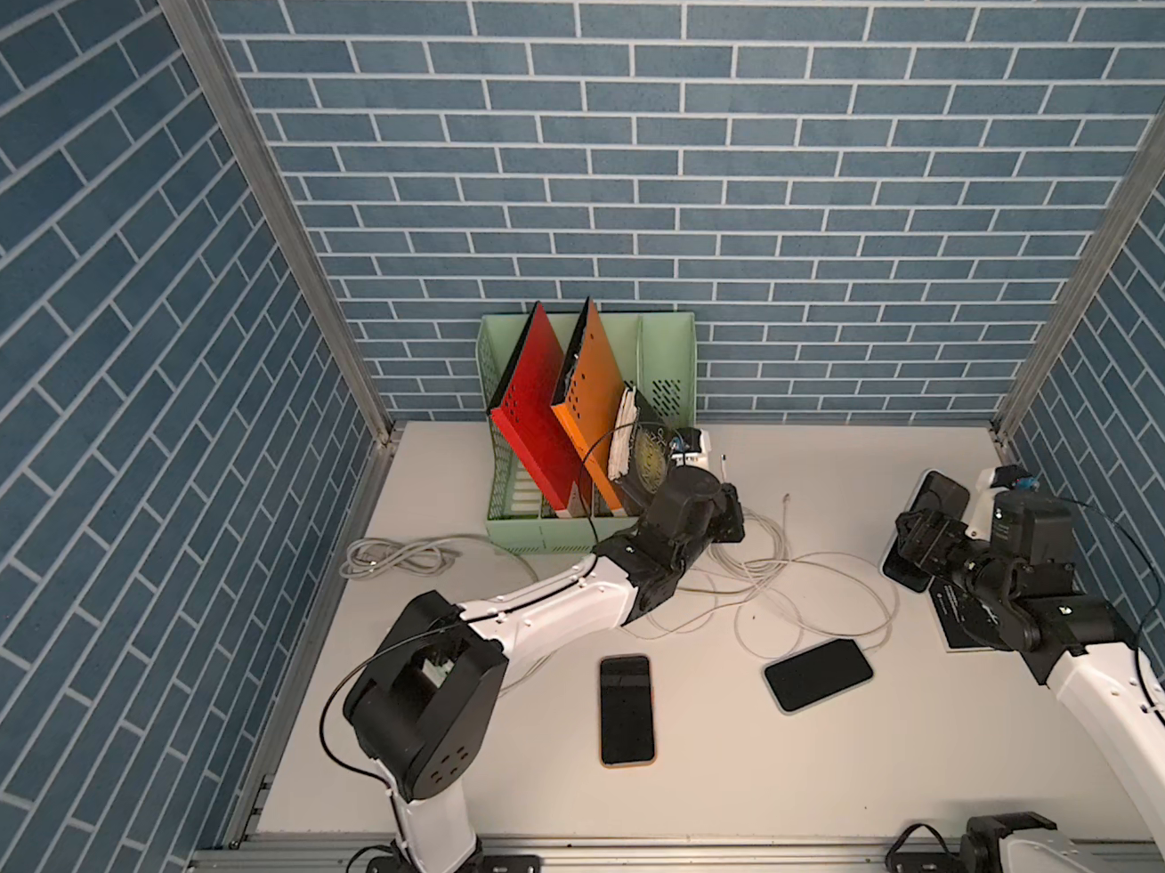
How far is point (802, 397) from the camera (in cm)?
122.4
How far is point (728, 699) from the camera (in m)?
0.895
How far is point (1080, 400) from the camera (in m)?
1.057
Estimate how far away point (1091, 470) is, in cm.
102.8
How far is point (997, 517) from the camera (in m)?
0.626
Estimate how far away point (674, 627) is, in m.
0.962
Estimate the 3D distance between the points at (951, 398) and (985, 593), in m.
0.675
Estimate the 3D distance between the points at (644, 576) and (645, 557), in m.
0.033
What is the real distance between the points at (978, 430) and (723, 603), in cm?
62.9
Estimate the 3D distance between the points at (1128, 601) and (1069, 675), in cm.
55.3
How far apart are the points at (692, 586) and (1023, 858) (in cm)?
52.8
